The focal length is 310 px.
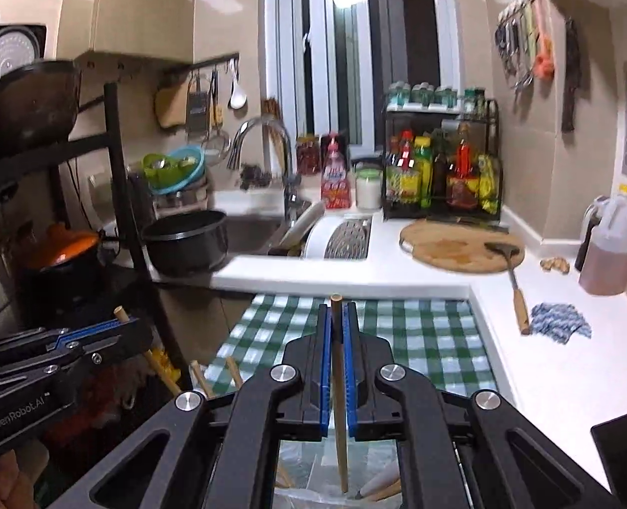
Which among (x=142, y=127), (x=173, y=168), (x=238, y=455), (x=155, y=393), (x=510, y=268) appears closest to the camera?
(x=238, y=455)

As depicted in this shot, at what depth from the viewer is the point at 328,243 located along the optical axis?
776 mm

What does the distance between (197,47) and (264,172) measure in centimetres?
67.5

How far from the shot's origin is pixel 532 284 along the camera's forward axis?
542 mm

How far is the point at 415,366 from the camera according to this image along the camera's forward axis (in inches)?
18.36

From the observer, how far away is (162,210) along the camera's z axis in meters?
1.088

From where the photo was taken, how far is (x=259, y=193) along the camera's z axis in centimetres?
122.9

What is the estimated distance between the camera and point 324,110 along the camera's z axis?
1.143 meters

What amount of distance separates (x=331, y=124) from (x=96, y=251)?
0.966 meters

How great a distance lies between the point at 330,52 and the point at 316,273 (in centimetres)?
91.6

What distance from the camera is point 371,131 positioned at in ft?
3.680

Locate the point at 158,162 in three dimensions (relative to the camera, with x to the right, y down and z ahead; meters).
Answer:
(-0.629, -0.357, 1.082)

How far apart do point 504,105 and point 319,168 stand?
2.359ft

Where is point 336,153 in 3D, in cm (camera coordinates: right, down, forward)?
(7.8, -35.7, 104.8)

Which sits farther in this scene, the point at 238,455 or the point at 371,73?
the point at 371,73

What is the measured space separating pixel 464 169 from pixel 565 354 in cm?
68.2

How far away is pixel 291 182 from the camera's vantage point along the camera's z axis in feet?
3.374

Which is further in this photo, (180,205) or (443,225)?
(180,205)

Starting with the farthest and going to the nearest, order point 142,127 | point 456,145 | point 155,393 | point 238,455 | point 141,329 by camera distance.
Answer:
point 142,127
point 456,145
point 155,393
point 141,329
point 238,455

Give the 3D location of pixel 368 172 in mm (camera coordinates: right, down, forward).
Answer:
(194, -294, 1062)

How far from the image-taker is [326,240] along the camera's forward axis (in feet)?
2.554

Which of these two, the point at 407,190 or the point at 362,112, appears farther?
the point at 362,112

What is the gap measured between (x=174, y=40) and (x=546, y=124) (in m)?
1.290
